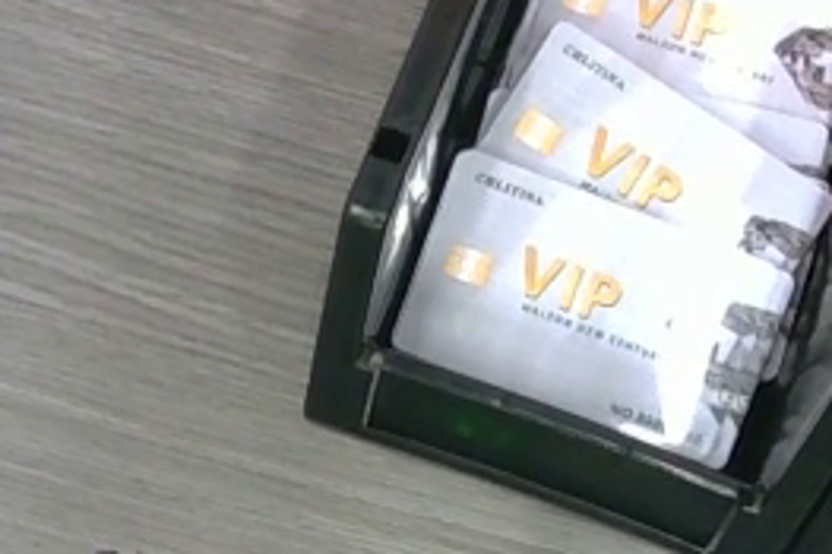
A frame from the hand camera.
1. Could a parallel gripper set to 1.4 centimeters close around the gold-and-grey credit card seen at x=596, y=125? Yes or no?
no
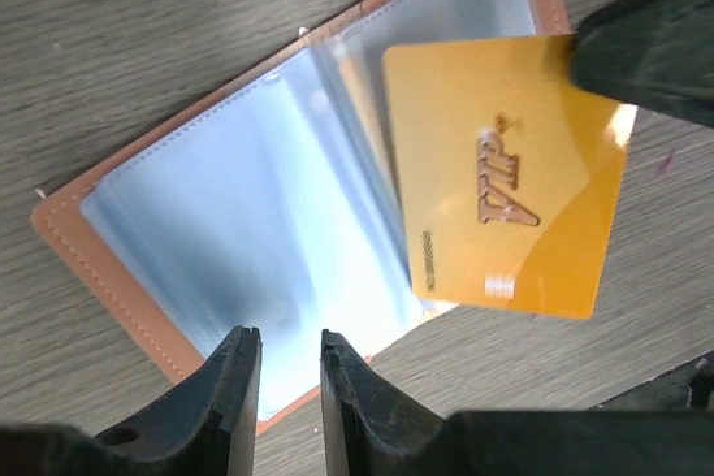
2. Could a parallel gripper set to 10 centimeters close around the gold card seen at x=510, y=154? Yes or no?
yes
